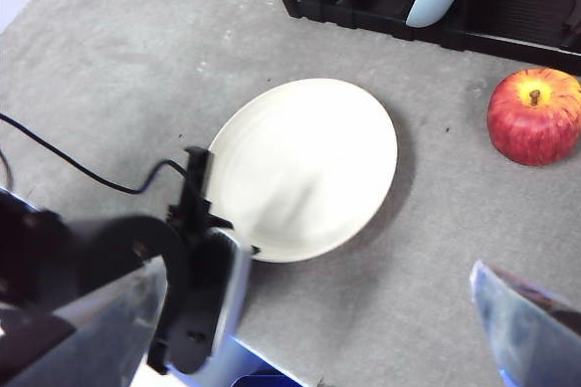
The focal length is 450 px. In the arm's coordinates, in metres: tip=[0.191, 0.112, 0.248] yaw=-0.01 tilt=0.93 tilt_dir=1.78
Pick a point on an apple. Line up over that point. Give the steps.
Apple: pixel (536, 111)
Spot straight below the gripper: (407, 381)
Offset right in the image ≈ 0.116 m
Offset up in the image ≈ 0.171 m
Image right, in the arm's axes = (cos(yaw), sin(yaw)) = (cos(-0.01), sin(-0.01)) = (1.000, -0.010)
Image up, in the arm's axes = (-sin(yaw), cos(yaw)) = (0.010, 1.000)
Move = offset right × image right + offset up × image up = 0.116 × (1.000, -0.010) + 0.171 × (0.010, 1.000) = (0.118, 0.170) m
New position = tip + move = (0.191, 0.112) + (0.118, 0.170) = (0.309, 0.282) m
Length of the move = √(0.118² + 0.170²) = 0.207 m
Lined up before moving (within 0.02 m)? 0.207 ≥ 0.02, so no
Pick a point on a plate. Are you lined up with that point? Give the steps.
Plate: pixel (304, 163)
Spot straight below the gripper: (407, 381)
Offset right in the image ≈ -0.084 m
Offset up in the image ≈ 0.204 m
Image right, in the arm's axes = (cos(yaw), sin(yaw)) = (cos(-0.01), sin(-0.01)) = (1.000, -0.010)
Image up, in the arm's axes = (-sin(yaw), cos(yaw)) = (0.010, 1.000)
Move = offset right × image right + offset up × image up = -0.084 × (1.000, -0.010) + 0.204 × (0.010, 1.000) = (-0.082, 0.205) m
New position = tip + move = (0.191, 0.112) + (-0.082, 0.205) = (0.109, 0.317) m
Length of the move = √((-0.082)² + 0.205²) = 0.221 m
Lined up (within 0.02 m)? 0.221 ≥ 0.02, so no
